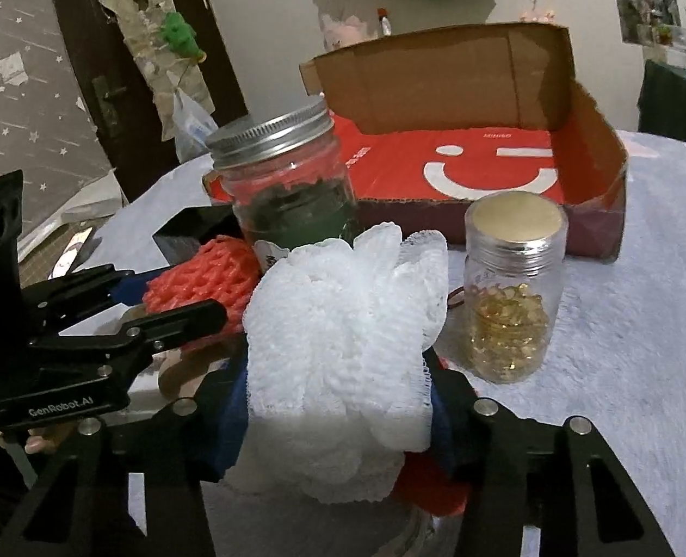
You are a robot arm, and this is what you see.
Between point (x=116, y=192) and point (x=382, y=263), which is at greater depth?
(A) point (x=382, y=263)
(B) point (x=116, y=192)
B
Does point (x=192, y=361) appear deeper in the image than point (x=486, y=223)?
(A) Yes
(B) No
A
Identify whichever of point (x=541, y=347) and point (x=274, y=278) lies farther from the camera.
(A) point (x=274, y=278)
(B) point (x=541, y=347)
B
